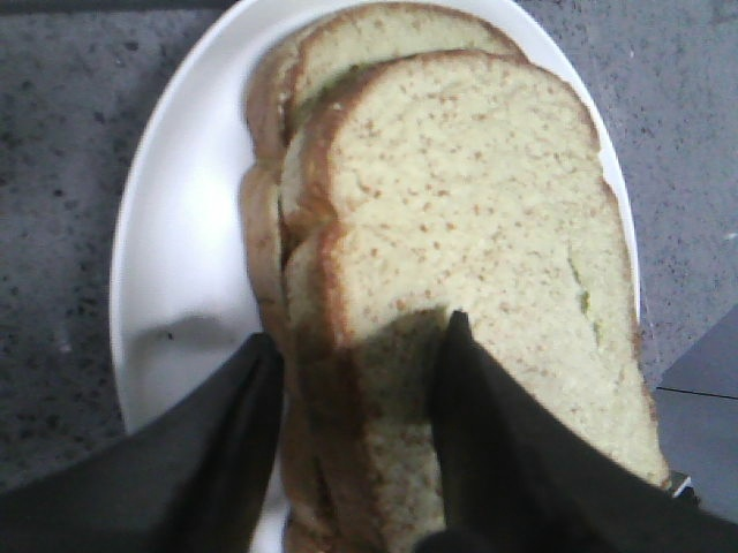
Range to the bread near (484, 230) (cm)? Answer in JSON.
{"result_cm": 14.1}
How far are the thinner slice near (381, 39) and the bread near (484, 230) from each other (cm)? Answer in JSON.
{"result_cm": 5.6}
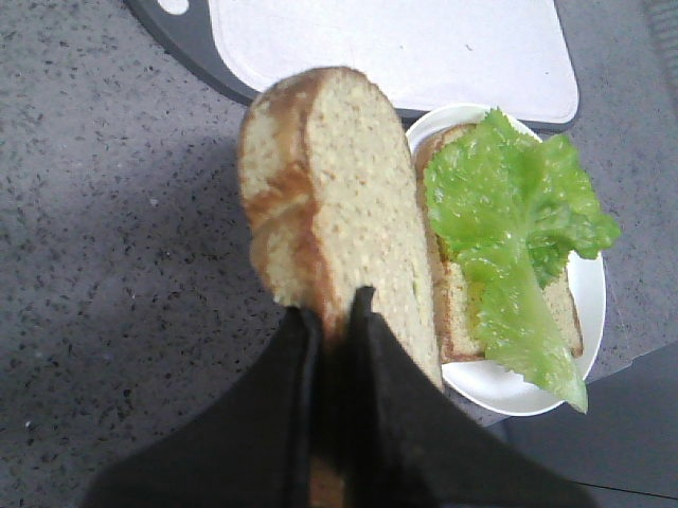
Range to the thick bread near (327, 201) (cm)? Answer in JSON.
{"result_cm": 12.0}
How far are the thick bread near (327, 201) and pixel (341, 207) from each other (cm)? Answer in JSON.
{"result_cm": 0.6}
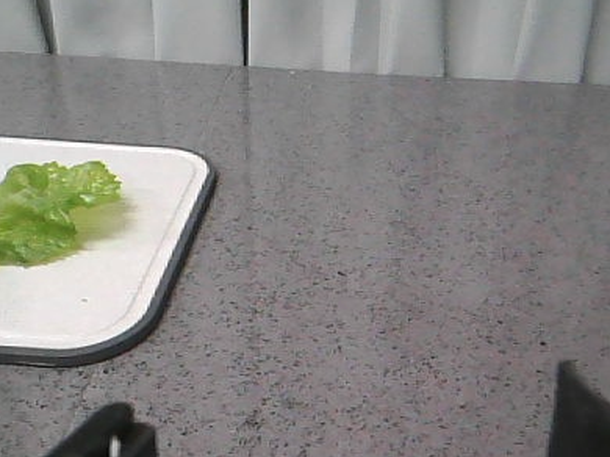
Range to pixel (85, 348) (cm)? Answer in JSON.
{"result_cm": 40.0}
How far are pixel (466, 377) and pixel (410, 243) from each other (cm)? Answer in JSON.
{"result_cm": 13.0}
